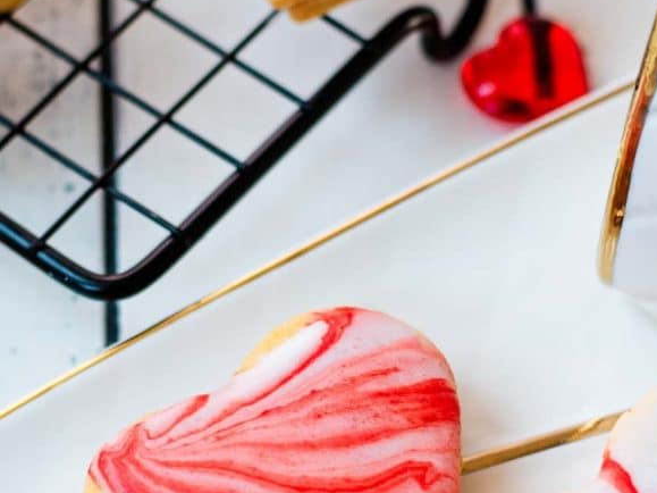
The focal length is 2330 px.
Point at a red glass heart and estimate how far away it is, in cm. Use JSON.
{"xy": [525, 69], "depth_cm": 44.2}
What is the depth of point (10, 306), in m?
0.421
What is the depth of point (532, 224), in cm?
40.9
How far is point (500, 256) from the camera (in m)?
0.406
